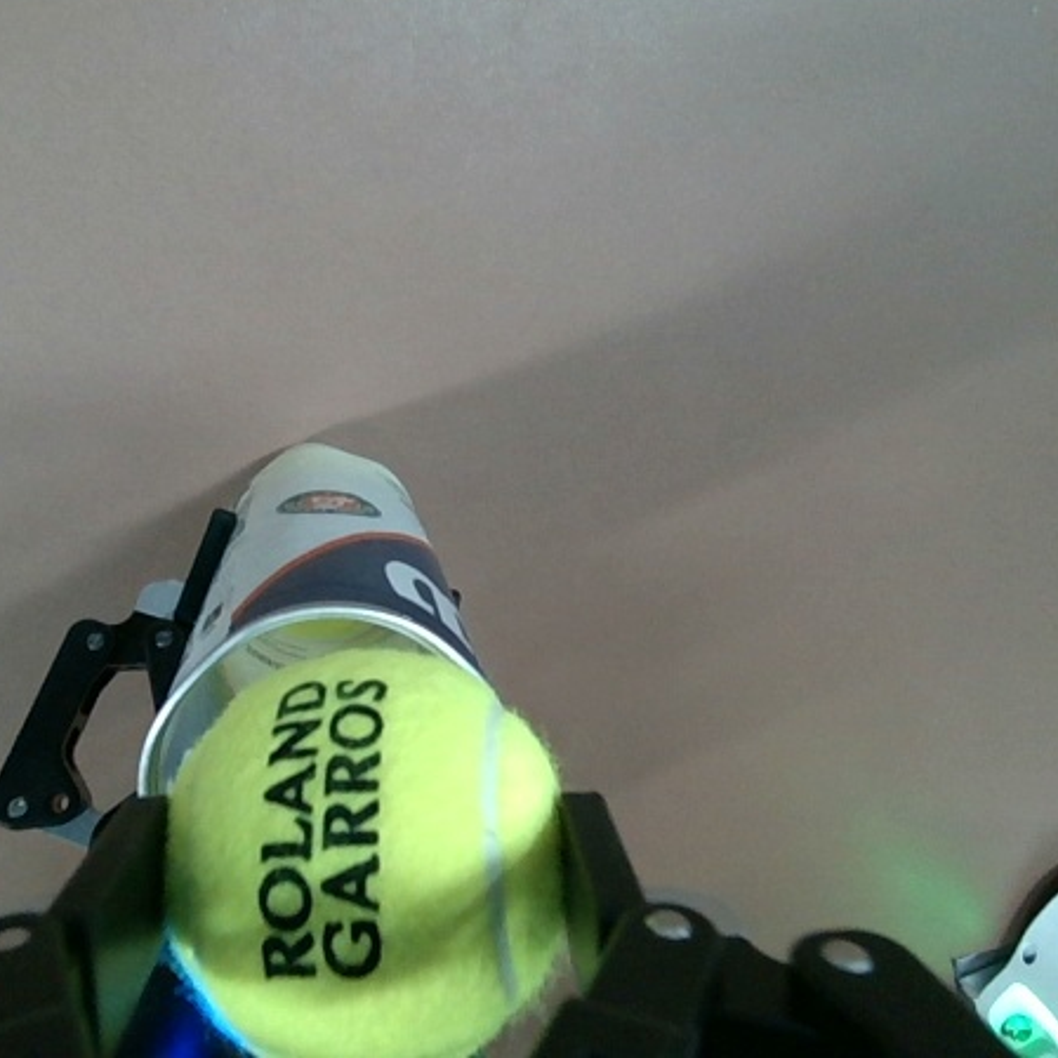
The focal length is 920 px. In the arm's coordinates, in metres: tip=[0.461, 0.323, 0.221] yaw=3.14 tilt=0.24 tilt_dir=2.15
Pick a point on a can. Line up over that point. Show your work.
Can: pixel (328, 564)
Spot straight below the gripper: (364, 828)
Offset right in the picture ≈ -0.003 m
Offset up in the picture ≈ 0.029 m
Picture right, in the arm's axes = (cos(yaw), sin(yaw)) = (cos(3.14), sin(3.14)) = (-1.000, 0.002)
Picture up, in the arm's axes = (-sin(yaw), cos(yaw)) = (-0.002, -1.000)
Move = offset right * picture right + offset up * picture up = -0.003 * (-1.000, 0.002) + 0.029 * (-0.002, -1.000) = (0.003, -0.029) m
Goal = tip + move = (0.461, 0.323) + (0.003, -0.029) = (0.464, 0.294) m
Distance to move = sqrt(0.003^2 + (-0.029)^2) = 0.029 m
Lined up to begin with (within 0.02 m)? 0.029 >= 0.02, so no
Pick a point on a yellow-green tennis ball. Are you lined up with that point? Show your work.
Yellow-green tennis ball: pixel (364, 844)
Spot straight below the gripper: (364, 828)
Offset right in the picture ≈ -0.002 m
Offset up in the picture ≈ 0.021 m
Picture right, in the arm's axes = (cos(yaw), sin(yaw)) = (cos(3.14), sin(3.14)) = (-1.000, 0.002)
Picture up, in the arm's axes = (-sin(yaw), cos(yaw)) = (-0.002, -1.000)
Move = offset right * picture right + offset up * picture up = -0.002 * (-1.000, 0.002) + 0.021 * (-0.002, -1.000) = (0.002, -0.021) m
Goal = tip + move = (0.461, 0.323) + (0.002, -0.021) = (0.463, 0.302) m
Distance to move = sqrt(0.002^2 + (-0.021)^2) = 0.021 m
Lined up (within 0.02 m)? 0.021 >= 0.02, so no
